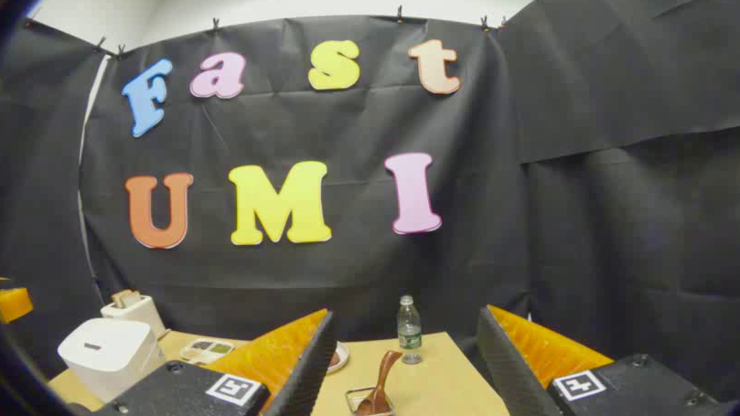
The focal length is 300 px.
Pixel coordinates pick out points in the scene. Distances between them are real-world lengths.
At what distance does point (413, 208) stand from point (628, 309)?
0.812m

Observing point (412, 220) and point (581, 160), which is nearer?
point (581, 160)

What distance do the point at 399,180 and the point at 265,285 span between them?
641 millimetres

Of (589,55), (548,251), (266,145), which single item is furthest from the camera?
(266,145)

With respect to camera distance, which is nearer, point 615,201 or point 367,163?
point 615,201

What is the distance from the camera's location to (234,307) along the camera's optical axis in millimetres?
947

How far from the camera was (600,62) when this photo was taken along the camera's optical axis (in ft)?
1.833

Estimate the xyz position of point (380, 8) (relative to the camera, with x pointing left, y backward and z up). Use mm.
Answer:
(-16, -1095, 1079)

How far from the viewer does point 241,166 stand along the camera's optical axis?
0.974 metres

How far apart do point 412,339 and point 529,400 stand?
0.702 meters

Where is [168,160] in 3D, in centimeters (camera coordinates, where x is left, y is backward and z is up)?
(76.4, -89.5, 19.0)

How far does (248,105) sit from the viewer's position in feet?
3.201

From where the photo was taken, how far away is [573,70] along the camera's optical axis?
0.676 m

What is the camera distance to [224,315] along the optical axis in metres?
0.939

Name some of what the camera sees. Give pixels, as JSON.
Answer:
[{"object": "cooker", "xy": [107, 358]}]

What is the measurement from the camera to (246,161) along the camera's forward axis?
98.2 cm

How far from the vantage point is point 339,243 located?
1005 mm

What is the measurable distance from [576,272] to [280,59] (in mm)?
1399
